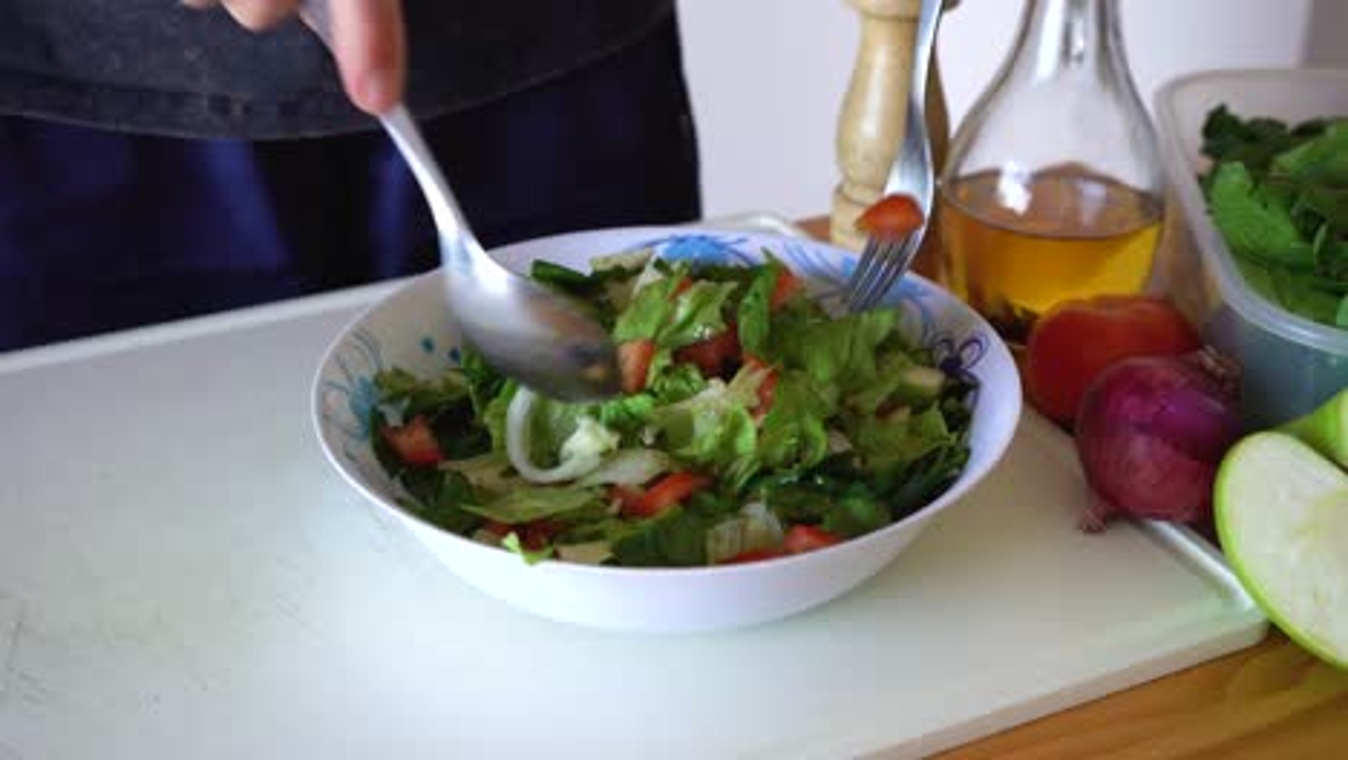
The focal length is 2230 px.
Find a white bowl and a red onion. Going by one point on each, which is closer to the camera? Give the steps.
White bowl: pixel (637, 585), depth ≈ 67.9 cm
Red onion: pixel (1159, 436), depth ≈ 74.8 cm
Comparison: 67.9 < 74.8
Closer to the camera: white bowl
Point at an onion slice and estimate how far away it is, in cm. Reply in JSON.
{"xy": [571, 447], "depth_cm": 74.7}
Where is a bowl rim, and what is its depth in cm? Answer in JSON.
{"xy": [675, 571], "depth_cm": 67.2}
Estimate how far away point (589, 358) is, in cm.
76.4
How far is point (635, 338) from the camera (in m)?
0.783
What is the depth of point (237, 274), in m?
1.010
